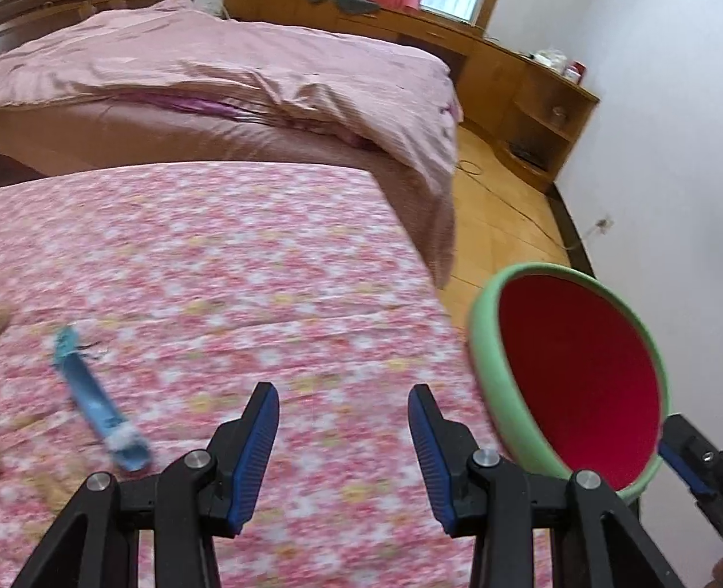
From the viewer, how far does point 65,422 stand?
134 millimetres

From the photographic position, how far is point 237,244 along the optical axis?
0.262 m

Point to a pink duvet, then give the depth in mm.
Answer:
(238, 77), 669 mm

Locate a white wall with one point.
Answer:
[695,181]

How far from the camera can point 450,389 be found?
0.714ft

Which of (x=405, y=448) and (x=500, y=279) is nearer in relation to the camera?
(x=405, y=448)

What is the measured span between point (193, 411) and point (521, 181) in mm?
2462

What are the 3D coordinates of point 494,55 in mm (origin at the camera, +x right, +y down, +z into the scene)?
(1037, -1829, 2117)

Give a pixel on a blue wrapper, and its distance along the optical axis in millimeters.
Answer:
(91, 401), 142 millimeters

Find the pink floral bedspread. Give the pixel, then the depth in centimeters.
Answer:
[215, 265], 24.3 centimeters

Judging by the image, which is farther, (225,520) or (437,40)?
(437,40)

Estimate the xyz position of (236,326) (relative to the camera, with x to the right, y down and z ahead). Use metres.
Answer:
(-0.079, 0.020, 0.212)

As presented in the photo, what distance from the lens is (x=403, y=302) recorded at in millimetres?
261

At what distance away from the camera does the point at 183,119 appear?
2.203ft

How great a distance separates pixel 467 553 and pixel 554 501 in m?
0.127

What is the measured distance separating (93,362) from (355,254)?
0.211 metres

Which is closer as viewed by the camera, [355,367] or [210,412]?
[210,412]

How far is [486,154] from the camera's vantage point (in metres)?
2.303

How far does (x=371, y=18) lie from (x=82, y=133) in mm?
2504

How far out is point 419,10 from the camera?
2.325 m

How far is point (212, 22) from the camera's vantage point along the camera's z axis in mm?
1541
